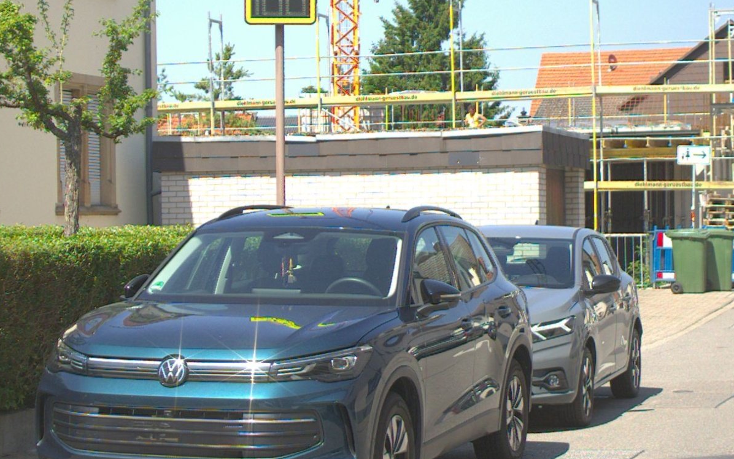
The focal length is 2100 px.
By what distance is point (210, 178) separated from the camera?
107ft

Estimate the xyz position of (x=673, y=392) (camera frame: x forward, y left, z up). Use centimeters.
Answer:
(1897, -276, -146)

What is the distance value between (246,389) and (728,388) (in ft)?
32.9

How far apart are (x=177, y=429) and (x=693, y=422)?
694cm

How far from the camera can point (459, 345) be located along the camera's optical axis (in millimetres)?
11458

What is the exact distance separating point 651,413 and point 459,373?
582 centimetres

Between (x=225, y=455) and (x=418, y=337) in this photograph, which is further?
(x=418, y=337)

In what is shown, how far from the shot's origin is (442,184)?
103 ft

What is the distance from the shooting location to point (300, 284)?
11.7m

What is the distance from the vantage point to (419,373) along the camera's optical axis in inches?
432

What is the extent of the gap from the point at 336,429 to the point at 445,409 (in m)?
1.53

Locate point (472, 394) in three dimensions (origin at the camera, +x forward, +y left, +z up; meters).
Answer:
(11.76, -0.59, -0.92)

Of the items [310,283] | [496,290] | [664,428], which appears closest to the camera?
[496,290]

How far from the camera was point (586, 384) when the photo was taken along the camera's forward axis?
15.4 meters

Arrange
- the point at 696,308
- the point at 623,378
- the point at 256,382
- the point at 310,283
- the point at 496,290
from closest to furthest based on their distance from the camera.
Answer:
the point at 256,382
the point at 496,290
the point at 310,283
the point at 623,378
the point at 696,308

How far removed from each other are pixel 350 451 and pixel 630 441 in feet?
17.0

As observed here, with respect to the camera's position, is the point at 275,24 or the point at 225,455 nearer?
the point at 225,455

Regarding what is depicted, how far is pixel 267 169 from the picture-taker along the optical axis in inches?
1268

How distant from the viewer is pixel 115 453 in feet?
34.2

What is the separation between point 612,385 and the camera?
16.3m

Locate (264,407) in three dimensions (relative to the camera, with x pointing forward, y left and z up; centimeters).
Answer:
(1004, 49, -85)

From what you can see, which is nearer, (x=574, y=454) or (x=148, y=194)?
(x=574, y=454)

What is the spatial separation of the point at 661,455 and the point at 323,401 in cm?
459
